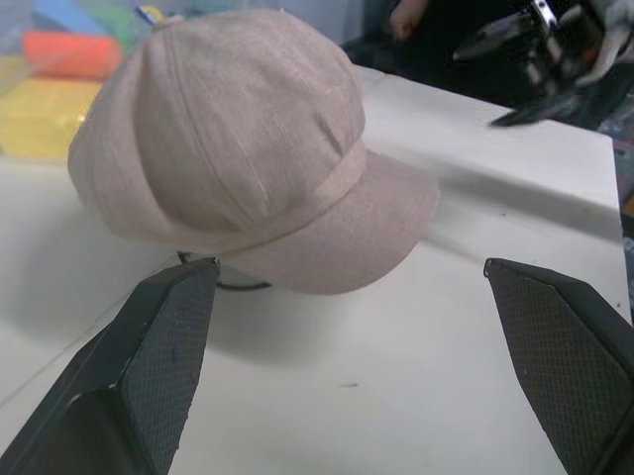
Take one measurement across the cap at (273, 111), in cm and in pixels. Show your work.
Physical span ~ 13.3 cm
Endpoints: (225, 262), (302, 22)
Span in pixels = sqrt((302 - 225)**2 + (262 - 22)**2) = 252 px
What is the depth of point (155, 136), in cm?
18.4
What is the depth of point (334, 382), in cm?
27.1
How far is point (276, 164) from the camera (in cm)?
18.2
